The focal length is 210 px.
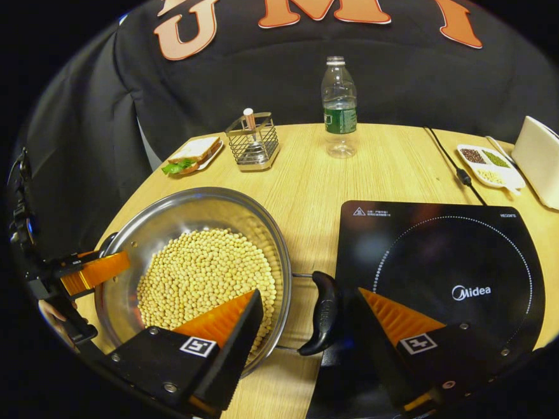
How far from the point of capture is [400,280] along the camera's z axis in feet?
0.501

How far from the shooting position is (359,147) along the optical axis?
0.379 metres

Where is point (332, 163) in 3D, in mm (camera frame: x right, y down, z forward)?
(98, -98, 360)

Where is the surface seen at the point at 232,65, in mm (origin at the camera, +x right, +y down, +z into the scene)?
(-167, -505, 476)

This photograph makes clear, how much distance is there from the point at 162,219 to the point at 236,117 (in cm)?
51.6

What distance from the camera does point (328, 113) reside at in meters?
0.323

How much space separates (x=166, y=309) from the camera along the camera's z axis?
0.700ft

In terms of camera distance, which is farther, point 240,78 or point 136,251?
point 240,78

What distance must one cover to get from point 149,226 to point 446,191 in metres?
0.485

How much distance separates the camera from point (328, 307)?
14.9 centimetres

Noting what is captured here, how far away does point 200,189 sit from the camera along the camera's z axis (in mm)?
275

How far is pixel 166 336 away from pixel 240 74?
27.72 inches

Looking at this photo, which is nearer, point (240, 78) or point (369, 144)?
point (369, 144)

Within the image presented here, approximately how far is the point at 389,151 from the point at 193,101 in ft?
2.117

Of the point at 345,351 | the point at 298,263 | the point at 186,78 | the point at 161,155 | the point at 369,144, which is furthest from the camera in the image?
the point at 161,155

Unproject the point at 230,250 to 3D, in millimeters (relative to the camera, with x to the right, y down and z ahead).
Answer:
(-66, 61, 262)

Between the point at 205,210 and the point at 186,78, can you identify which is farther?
the point at 186,78

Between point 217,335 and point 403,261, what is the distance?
172mm

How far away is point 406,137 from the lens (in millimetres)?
380

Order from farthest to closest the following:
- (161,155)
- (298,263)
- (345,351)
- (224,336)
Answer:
(161,155) → (298,263) → (345,351) → (224,336)

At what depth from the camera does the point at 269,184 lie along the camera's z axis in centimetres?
36.0

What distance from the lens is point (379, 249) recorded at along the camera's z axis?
179 mm

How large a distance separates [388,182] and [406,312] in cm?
26.1
